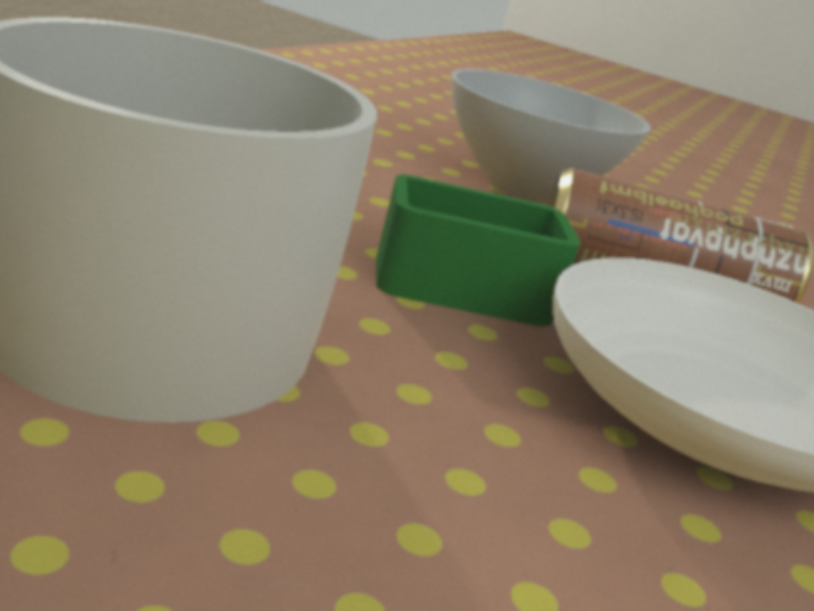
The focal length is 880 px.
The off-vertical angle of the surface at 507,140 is 29 degrees.
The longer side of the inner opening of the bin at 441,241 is 7 centimeters.
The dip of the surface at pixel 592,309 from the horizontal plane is 41 degrees.
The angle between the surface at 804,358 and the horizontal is 42 degrees.
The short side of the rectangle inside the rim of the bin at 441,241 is 4 centimeters.
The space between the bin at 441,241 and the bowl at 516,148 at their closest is 10 centimeters.
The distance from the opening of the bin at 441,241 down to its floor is 4 centimeters.
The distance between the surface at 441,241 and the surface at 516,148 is 18 centimeters.
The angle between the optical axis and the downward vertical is 66 degrees.
